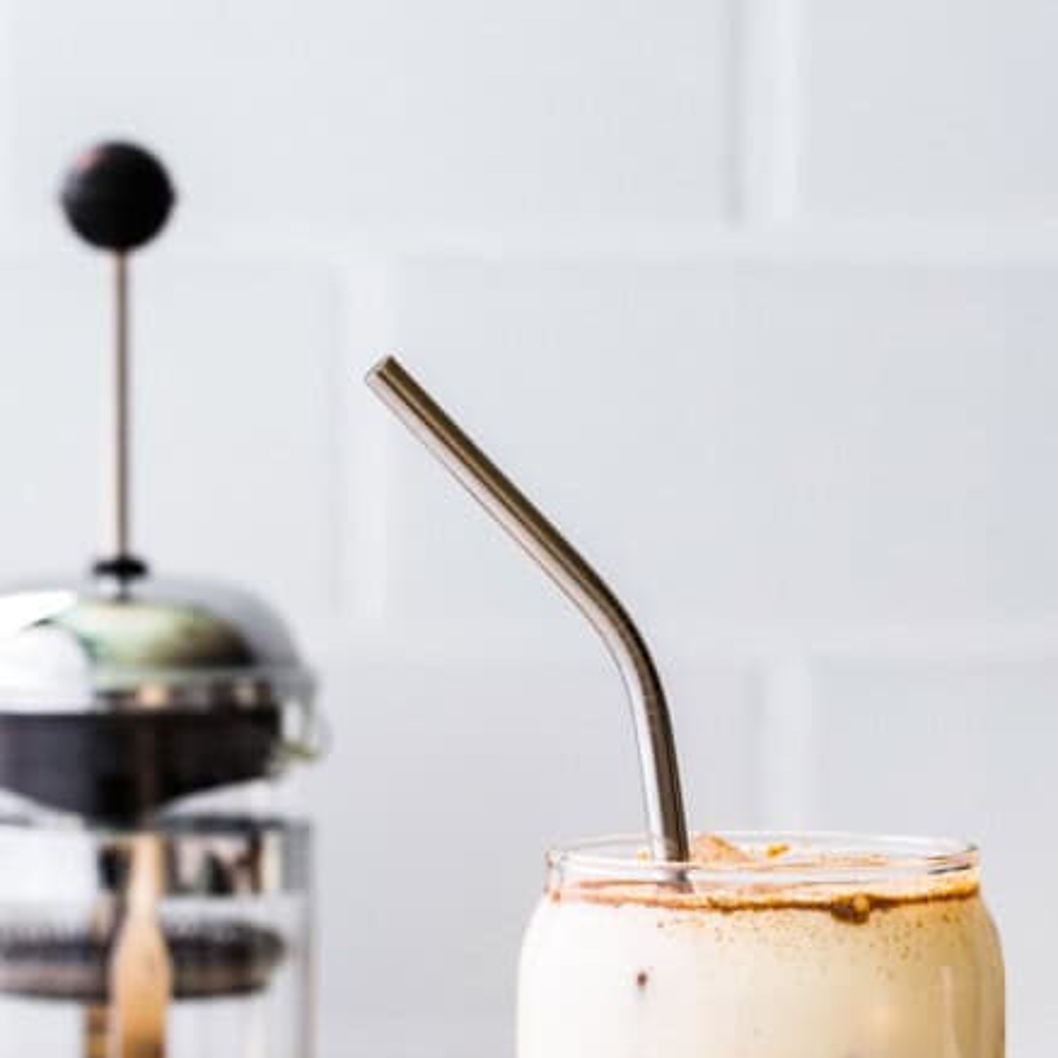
- How far should the jaws open to grab the bent metal straw at pixel [566, 583]?
- 0.2 in
- How far away does the bent metal straw at pixel [566, 583] sit from the point where this was shot?
- 29.6 in
